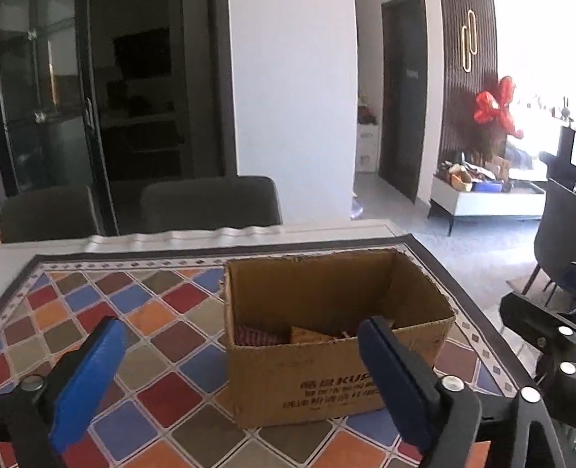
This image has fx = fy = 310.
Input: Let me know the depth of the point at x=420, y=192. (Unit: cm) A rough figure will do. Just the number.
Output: 274
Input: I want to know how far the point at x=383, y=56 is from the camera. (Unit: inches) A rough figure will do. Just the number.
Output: 116
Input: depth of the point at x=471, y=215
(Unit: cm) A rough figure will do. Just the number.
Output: 221
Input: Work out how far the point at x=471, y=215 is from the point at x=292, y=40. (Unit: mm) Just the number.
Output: 1902
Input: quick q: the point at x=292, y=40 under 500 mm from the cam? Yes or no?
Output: no
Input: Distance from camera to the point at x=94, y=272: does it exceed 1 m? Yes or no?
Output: no
